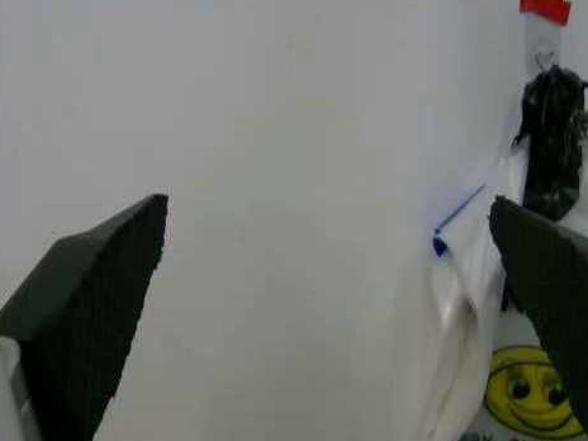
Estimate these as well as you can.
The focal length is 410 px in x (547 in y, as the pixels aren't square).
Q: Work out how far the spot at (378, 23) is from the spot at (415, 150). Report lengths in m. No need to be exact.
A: 0.11 m
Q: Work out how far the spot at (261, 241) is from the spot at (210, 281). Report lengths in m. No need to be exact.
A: 0.06 m
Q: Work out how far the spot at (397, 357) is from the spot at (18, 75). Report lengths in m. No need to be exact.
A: 0.46 m
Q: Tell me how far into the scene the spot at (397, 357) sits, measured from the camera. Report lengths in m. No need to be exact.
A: 0.46 m
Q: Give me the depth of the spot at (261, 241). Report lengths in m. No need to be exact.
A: 0.44 m
